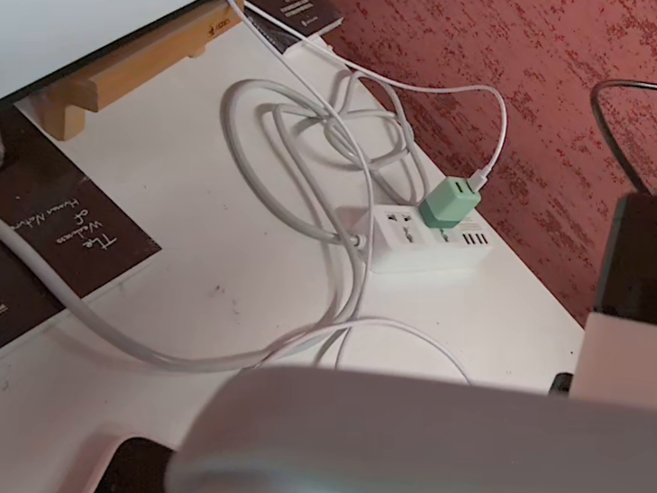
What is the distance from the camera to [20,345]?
1.235 ft

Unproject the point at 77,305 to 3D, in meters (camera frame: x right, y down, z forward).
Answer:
(-0.123, 0.028, 0.385)

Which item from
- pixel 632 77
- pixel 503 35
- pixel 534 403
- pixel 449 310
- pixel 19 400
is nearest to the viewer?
pixel 534 403

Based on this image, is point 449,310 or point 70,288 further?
point 449,310

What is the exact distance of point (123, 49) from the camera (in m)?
0.462

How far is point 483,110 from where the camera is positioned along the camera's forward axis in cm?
73.2

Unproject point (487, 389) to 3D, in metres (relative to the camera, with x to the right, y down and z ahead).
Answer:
(0.014, 0.012, 0.053)

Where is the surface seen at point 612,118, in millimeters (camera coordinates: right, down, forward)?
(329, -142, 652)

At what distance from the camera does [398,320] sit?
531 mm

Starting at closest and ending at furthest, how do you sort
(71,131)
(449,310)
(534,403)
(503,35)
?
(534,403)
(71,131)
(449,310)
(503,35)

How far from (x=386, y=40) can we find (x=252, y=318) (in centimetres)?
43.7

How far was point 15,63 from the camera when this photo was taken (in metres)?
0.385

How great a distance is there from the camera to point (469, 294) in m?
0.607

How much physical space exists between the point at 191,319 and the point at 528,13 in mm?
479

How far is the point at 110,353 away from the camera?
1.309ft

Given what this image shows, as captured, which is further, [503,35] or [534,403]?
[503,35]

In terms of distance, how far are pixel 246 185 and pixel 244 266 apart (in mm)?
76

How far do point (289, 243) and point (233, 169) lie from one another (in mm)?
71

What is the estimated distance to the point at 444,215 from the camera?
1.881 feet

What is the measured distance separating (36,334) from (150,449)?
83mm

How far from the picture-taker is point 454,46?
72.2 centimetres

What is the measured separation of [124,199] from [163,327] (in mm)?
90

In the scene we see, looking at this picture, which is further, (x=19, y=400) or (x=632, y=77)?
(x=632, y=77)
